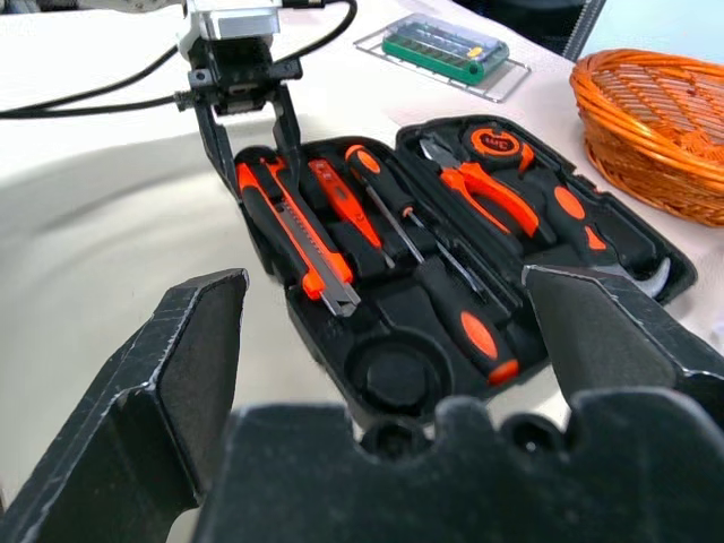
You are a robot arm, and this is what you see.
lens-to-orange-and-black utility knife near column 296, row 241 distance - 269 millimetres
the open black moulded tool case near column 380, row 378 depth estimate - 239 millimetres
sensor-to-point column 476, row 154 distance - 373 millimetres
point column 419, row 207 distance from viewpoint - 333 millimetres
est. distance the open black moulded tool case near column 380, row 378 to the orange-and-black utility knife near column 296, row 241 - 94 millimetres
point column 692, row 402 depth value - 57 millimetres
